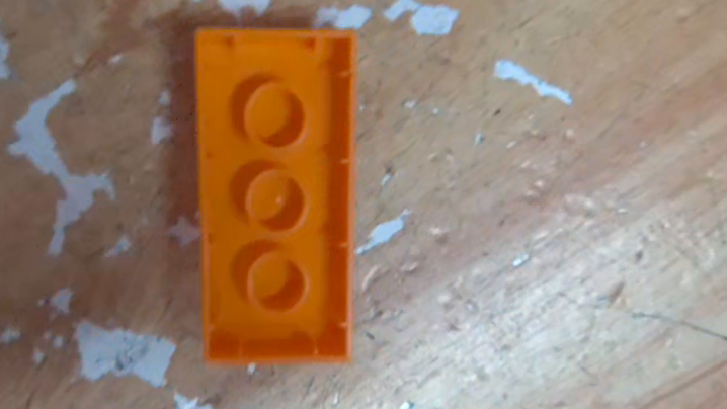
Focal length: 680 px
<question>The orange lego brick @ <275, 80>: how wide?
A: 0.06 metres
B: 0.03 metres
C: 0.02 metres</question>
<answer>B</answer>
